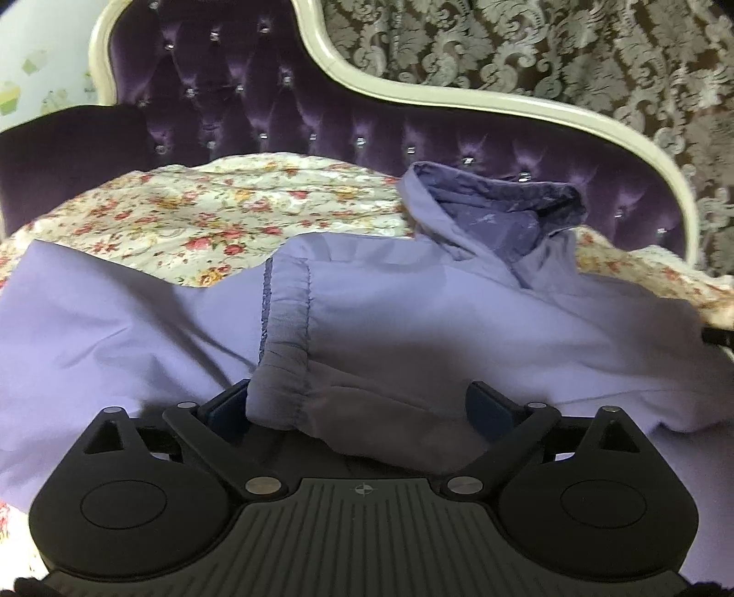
Q1. Given the spot at x=216, y=84 and the spot at x=496, y=197, return the one farther from the camera. Format: JSON
A1. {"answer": "spot at x=216, y=84"}

Q2. distance from camera to the spot at x=420, y=130? (in m) Format: JSON
A2. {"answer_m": 0.519}

Q3. From this vantage point, how far off is the spot at x=353, y=230? (in m) Format: JSON
A3. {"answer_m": 0.355}

